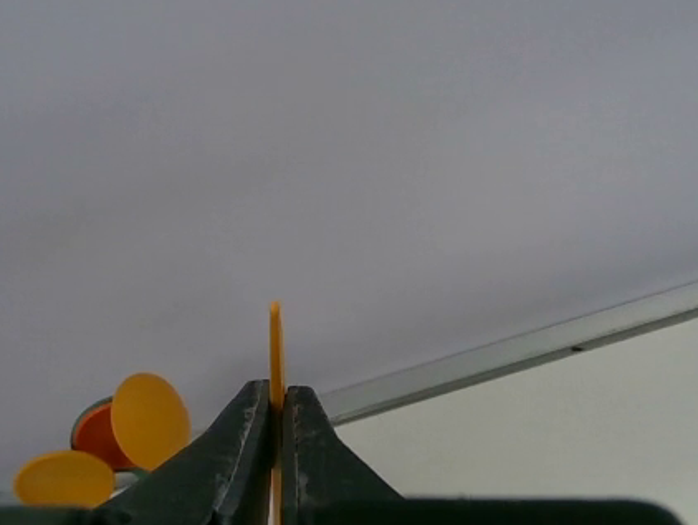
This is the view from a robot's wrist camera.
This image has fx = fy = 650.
In camera coordinates, the spot at (220, 146) has a depth of 31.4 cm.
In camera coordinates, the spot at (404, 300) has a depth of 43.0 cm.
In camera coordinates, the spot at (311, 126) has a depth of 31.7 cm.
In camera coordinates, the spot at (262, 221) has a depth of 35.4 cm.
